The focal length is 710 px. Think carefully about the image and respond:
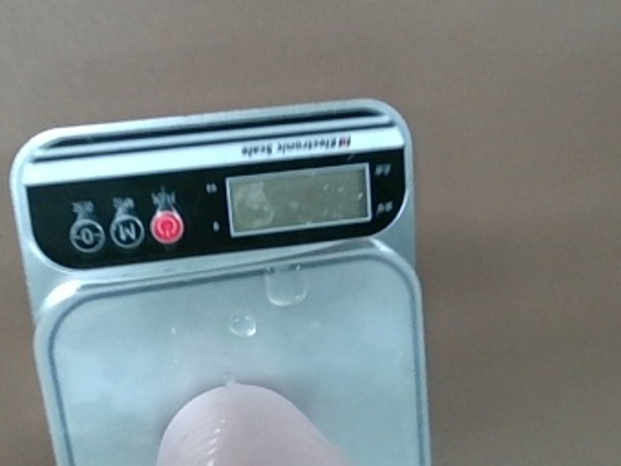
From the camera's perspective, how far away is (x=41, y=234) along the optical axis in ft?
0.789

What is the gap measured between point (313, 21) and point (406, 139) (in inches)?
2.29

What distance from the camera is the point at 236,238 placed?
0.257 meters

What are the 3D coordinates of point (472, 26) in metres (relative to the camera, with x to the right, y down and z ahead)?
(0.063, -0.081, 0.295)

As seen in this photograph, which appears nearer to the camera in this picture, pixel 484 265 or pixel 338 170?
pixel 338 170

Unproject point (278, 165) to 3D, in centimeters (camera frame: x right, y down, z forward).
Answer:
(-1.2, -2.4, 25.8)

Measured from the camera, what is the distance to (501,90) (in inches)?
11.93

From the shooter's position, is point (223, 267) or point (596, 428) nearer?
point (223, 267)

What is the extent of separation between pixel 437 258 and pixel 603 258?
7.8 centimetres

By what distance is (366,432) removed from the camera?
27.2 cm

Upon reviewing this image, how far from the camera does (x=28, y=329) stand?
26.8cm

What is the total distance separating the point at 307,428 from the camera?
0.224 metres

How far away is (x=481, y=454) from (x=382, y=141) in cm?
15.9

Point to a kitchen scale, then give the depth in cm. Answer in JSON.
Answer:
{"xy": [231, 320], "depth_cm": 25.3}

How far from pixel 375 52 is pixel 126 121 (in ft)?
0.330

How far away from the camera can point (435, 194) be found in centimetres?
30.3

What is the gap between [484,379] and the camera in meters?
0.326

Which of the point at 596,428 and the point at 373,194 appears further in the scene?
the point at 596,428
